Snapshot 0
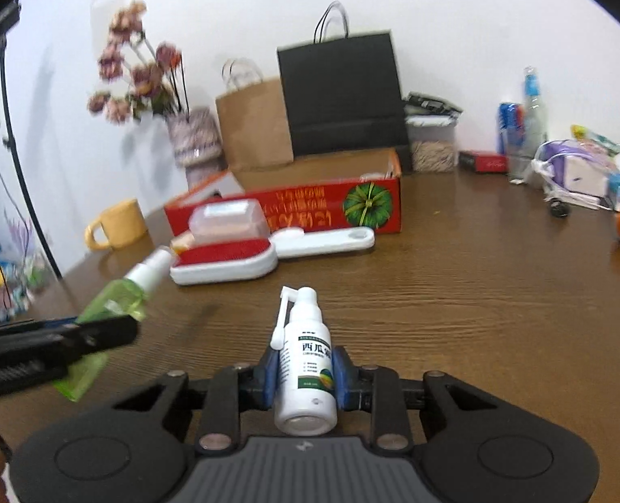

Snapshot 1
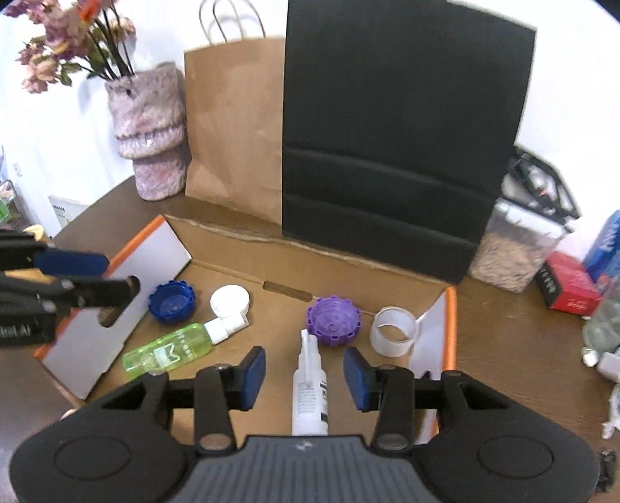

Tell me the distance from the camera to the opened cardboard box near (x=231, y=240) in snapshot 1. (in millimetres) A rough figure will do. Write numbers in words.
Three hundred twenty-three millimetres

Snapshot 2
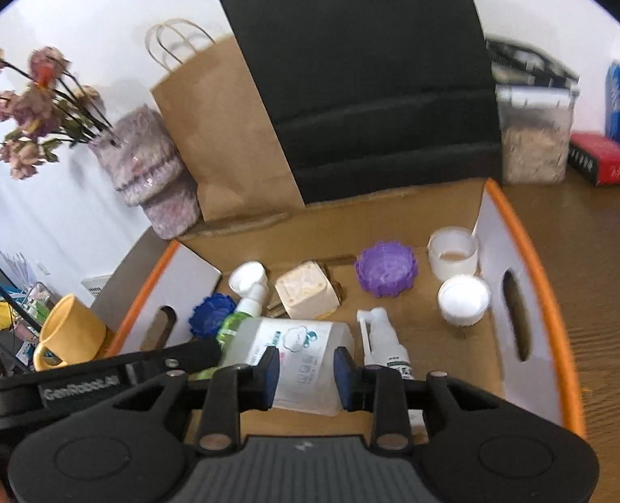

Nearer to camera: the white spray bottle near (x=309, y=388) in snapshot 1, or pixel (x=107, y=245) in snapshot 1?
The white spray bottle near (x=309, y=388) in snapshot 1

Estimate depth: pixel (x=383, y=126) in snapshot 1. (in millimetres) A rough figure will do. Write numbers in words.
Two hundred eighty-nine millimetres

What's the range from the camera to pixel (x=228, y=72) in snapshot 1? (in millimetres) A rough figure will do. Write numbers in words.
Three hundred fifty-seven millimetres

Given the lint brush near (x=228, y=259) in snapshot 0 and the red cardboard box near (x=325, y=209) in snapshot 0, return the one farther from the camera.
The red cardboard box

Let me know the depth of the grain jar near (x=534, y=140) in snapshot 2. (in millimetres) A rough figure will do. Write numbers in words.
Two hundred sixty millimetres

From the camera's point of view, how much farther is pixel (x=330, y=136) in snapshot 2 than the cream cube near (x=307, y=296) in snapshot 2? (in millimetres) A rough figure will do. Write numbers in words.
Eighty-two millimetres

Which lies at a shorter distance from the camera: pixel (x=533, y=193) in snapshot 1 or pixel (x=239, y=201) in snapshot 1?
Pixel (x=533, y=193) in snapshot 1

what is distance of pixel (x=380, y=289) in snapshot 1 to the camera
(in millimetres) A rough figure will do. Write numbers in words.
Two hundred ninety-one millimetres

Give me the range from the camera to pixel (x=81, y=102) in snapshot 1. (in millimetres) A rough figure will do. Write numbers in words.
Five hundred forty-seven millimetres

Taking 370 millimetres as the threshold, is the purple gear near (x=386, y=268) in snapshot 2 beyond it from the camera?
No

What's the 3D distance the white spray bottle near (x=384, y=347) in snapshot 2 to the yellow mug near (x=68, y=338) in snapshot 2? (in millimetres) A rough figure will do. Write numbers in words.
Four hundred twelve millimetres

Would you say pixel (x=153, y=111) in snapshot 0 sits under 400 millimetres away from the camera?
No

